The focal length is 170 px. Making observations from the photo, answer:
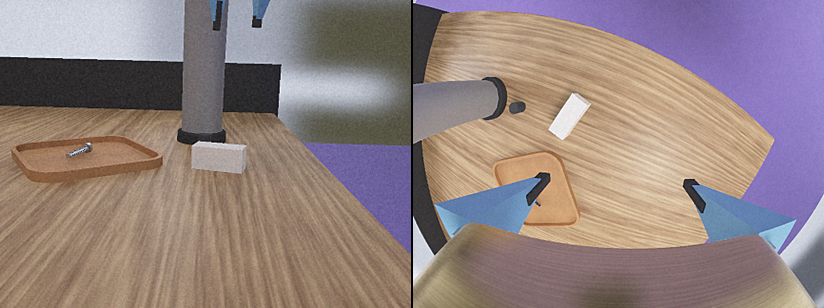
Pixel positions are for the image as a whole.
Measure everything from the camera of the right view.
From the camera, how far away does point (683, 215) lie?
35.5 cm

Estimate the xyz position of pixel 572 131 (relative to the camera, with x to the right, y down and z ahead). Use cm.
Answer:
(-8.3, -4.1, 29.4)

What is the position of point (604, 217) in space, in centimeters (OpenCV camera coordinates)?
(-3.1, 14.3, 35.8)

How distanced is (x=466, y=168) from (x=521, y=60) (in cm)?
33.0

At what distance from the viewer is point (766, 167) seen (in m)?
1.304

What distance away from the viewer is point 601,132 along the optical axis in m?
0.294

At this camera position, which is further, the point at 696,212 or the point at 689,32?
the point at 689,32

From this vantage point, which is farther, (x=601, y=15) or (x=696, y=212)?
(x=601, y=15)

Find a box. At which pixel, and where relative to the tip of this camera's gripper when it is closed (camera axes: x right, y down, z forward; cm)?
(568, 116), offset (-7.6, -7.8, 13.5)

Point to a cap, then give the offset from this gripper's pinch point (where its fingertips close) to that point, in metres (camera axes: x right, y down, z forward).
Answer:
(517,108), offset (-0.176, -0.100, 0.135)

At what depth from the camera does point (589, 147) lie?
0.304 m

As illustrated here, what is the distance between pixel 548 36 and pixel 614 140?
0.231 m

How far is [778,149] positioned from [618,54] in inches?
78.11

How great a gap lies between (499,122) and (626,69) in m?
0.274

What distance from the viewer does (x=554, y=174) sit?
32.1 cm

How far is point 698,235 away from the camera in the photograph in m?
0.381

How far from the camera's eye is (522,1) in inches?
32.89

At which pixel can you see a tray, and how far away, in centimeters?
[553,196], 33.9 centimeters

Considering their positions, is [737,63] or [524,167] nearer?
[524,167]

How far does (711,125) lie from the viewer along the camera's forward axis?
284 millimetres
